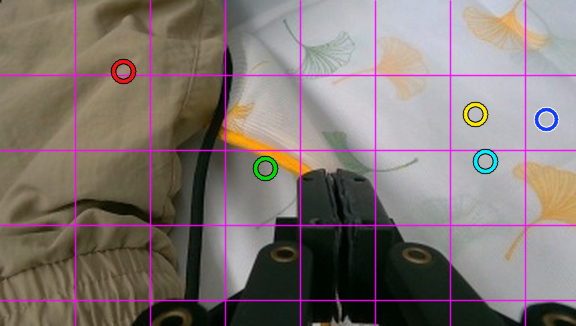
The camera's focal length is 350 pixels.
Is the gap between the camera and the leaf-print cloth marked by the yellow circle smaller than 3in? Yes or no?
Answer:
No
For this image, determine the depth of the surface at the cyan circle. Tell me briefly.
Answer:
Somewhere near 7.6in.
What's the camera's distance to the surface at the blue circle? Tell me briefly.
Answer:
I'd say 7.7in.
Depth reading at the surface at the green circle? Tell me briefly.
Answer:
8.5in, roughly.
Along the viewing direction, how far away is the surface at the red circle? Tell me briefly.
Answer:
About 7.0in.
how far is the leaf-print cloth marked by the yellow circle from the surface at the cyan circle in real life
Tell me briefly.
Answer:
Approximately 1.2in.
